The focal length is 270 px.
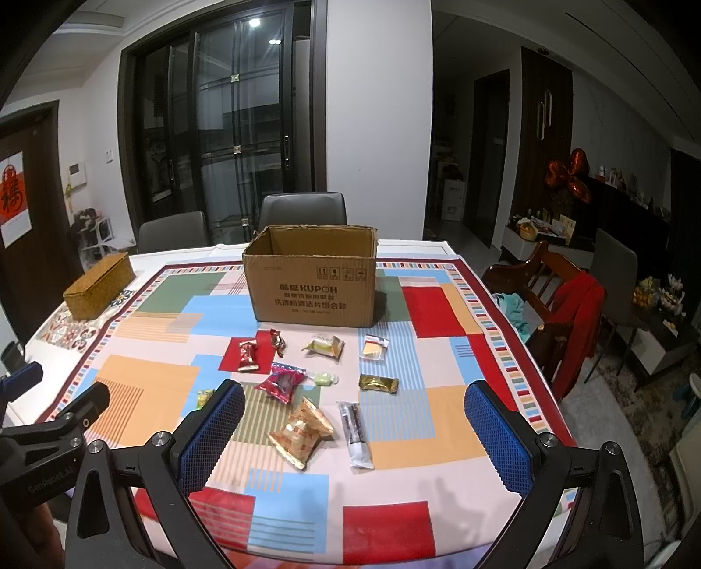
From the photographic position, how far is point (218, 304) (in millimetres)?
577

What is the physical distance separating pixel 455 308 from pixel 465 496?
1.312 feet

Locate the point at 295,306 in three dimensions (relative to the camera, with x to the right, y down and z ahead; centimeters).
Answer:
(-10.8, 0.8, 49.2)

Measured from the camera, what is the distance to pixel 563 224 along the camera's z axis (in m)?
2.023

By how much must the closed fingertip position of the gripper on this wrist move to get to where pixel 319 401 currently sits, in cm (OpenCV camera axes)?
(-5.2, 10.8, 24.4)

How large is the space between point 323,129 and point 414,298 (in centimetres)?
120.9

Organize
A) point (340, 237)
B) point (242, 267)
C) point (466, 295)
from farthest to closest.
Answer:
point (242, 267) > point (466, 295) > point (340, 237)

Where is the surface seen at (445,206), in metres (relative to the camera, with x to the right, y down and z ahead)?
(1.265, -1.318, 3.453)

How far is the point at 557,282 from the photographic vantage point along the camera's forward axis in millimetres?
2101

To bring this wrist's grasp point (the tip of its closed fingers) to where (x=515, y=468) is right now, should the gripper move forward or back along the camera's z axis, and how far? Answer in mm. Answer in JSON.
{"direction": "back", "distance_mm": 67}

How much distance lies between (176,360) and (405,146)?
1.485 metres

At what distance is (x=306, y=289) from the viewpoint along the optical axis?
1.532 ft

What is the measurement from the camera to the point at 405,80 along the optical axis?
1103mm

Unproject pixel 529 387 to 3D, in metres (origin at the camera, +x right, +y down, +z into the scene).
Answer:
(0.299, 0.146, 0.376)

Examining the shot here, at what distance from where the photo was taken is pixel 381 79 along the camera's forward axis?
110.8 centimetres

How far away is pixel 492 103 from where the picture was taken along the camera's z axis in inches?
87.42

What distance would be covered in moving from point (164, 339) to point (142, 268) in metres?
0.525

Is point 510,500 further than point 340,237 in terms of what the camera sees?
No

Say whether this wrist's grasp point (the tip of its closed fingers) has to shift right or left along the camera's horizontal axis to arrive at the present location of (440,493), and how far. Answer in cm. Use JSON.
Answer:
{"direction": "right", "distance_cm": 10.2}

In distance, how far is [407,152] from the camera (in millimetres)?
1359

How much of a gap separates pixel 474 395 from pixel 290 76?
1776mm

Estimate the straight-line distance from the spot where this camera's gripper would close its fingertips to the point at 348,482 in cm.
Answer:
22.9

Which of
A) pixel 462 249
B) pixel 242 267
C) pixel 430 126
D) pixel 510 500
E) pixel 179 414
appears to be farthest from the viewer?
pixel 462 249

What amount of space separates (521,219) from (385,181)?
59.13 inches

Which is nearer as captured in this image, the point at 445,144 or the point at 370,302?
the point at 370,302

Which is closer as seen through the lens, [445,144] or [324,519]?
[324,519]

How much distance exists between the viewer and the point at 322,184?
57.88 inches
